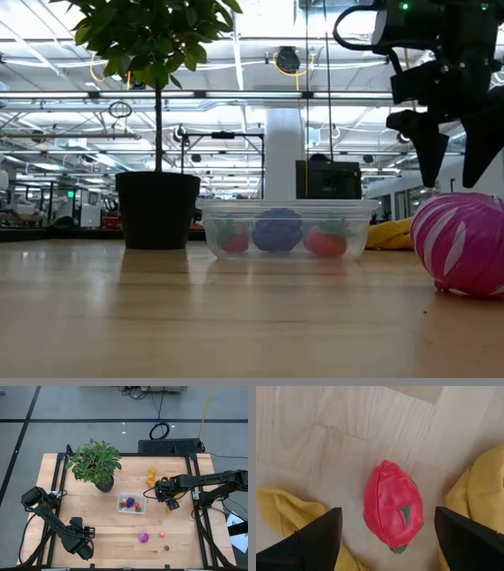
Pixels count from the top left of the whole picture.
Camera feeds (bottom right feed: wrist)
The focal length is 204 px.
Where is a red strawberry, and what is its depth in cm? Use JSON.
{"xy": [394, 506], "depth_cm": 14.5}
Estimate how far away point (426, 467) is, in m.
0.187
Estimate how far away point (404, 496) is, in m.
0.146
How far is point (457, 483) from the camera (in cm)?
17.8
